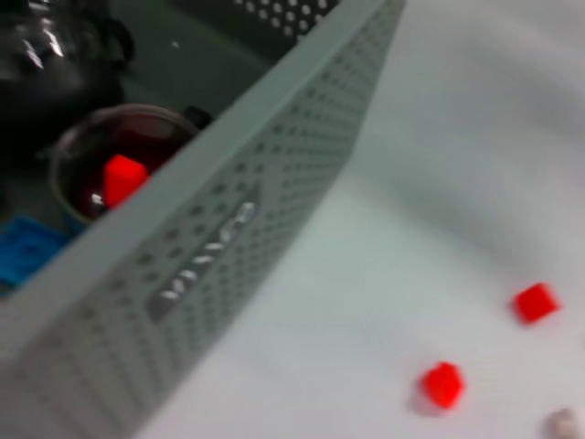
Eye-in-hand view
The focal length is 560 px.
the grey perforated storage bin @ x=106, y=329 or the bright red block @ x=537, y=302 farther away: the bright red block
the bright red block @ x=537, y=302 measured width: 1.5 cm
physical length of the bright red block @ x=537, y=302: 2.1 cm
